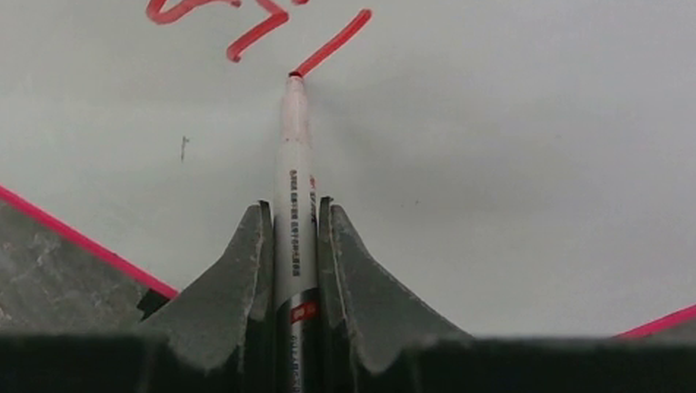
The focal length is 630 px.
Which is nearer to us in this shot, the spot at pixel [142, 238] or the spot at pixel [407, 65]?
(A) the spot at pixel [142, 238]
(B) the spot at pixel [407, 65]
B
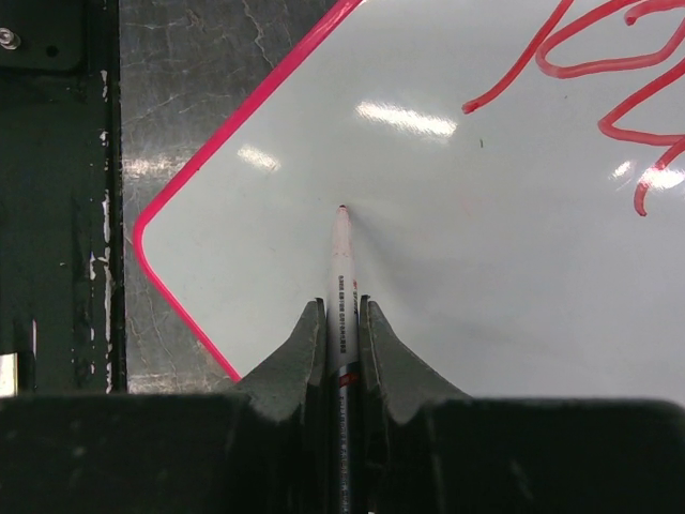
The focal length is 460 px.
Which is nearer to us in this shot, the spot at pixel [136, 125] or the spot at pixel [648, 302]?
(A) the spot at pixel [648, 302]
(B) the spot at pixel [136, 125]
A
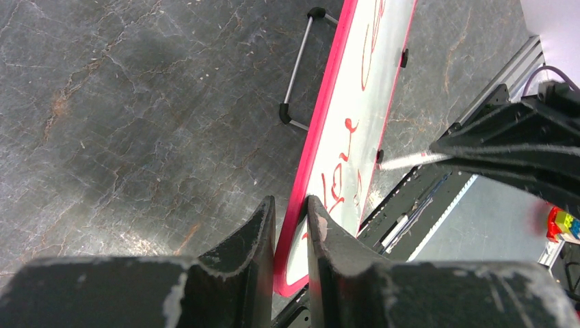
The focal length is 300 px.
Which is nearer to us in this shot, the spot at pixel [245, 69] or the spot at pixel [117, 177]?
(A) the spot at pixel [117, 177]
(B) the spot at pixel [245, 69]
A
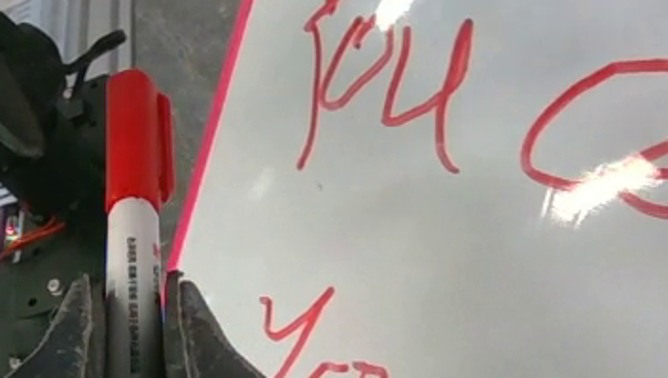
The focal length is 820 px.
Which is nearer to us in this shot, the spot at pixel [275, 197] or the spot at pixel [663, 19]?
(A) the spot at pixel [663, 19]
(B) the spot at pixel [275, 197]
A
